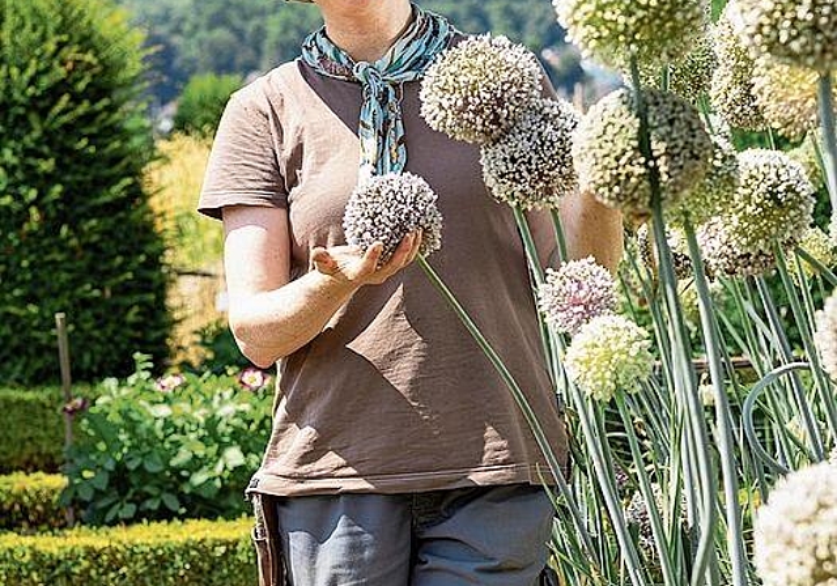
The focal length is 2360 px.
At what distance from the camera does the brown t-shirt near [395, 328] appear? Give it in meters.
About 3.535 meters
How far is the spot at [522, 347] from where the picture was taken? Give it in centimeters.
About 356.8 centimeters
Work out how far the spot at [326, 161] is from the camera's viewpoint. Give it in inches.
About 139.0 inches
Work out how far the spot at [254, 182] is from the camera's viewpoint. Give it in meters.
About 3.558 meters
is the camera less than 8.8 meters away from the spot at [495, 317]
Yes
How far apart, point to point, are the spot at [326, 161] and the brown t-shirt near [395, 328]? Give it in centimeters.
About 27.1 centimeters
